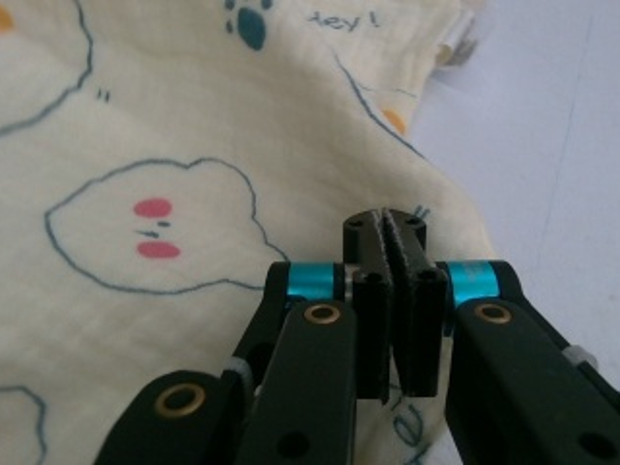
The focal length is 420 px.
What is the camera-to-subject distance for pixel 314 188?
0.121 meters

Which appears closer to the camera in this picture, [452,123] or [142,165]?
[142,165]

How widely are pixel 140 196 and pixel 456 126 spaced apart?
0.109m

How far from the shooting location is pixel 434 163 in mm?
137

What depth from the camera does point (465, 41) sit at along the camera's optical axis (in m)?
0.176

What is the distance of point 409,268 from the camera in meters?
0.082

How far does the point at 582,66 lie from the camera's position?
0.597 ft

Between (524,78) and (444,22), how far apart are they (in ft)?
0.135

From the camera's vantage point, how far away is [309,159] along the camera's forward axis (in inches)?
4.88

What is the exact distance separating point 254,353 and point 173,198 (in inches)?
2.21

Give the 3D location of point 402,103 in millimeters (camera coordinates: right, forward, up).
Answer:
(34, 152, 47)

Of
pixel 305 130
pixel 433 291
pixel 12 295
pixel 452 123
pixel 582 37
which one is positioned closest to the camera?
pixel 433 291

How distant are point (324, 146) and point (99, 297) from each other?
72mm

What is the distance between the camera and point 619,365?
11.3 centimetres

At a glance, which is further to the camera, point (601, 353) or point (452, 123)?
point (452, 123)

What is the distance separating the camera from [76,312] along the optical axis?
103 mm

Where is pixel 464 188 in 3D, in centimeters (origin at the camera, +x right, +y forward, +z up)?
(5.1, 13.5, 1.4)
